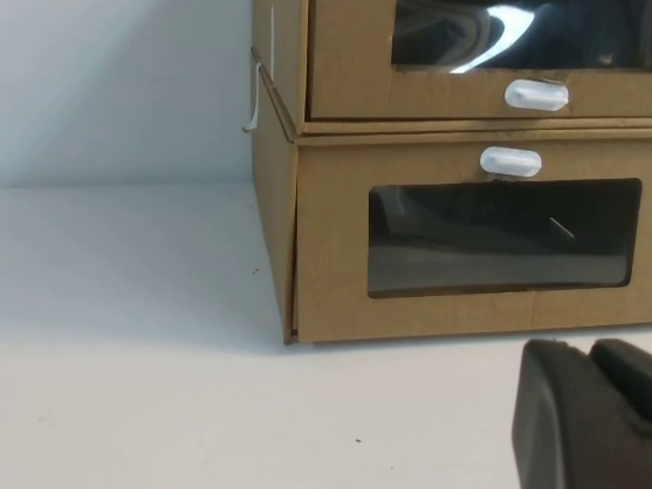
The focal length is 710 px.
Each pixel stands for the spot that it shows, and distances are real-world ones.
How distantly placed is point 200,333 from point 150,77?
0.329m

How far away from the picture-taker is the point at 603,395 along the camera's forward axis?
0.097 m

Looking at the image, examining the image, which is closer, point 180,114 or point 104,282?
point 104,282

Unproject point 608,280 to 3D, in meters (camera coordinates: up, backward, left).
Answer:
(-0.024, -0.476, -0.186)

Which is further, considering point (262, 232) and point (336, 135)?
point (262, 232)

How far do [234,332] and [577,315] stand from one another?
22.9cm

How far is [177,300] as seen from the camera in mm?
516

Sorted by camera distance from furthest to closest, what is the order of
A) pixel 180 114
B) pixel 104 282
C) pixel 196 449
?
pixel 180 114 → pixel 104 282 → pixel 196 449

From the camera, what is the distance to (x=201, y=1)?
678 mm

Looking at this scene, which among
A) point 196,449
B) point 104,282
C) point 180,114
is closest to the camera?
point 196,449

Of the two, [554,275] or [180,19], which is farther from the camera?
[180,19]

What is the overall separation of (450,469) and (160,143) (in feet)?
1.586

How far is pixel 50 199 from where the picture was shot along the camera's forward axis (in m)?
0.695

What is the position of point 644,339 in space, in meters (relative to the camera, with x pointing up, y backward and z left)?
(-0.064, -0.484, -0.212)

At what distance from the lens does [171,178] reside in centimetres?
74.5

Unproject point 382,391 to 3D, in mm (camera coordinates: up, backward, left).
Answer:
(-87, -422, -33)

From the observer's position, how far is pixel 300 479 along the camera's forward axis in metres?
0.355

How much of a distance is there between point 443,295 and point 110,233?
0.313 meters

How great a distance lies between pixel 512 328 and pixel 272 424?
178 mm

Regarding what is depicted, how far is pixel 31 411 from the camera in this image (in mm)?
400

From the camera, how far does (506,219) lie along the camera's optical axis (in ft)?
1.479

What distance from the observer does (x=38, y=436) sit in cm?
38.0

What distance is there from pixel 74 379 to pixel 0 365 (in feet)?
0.169
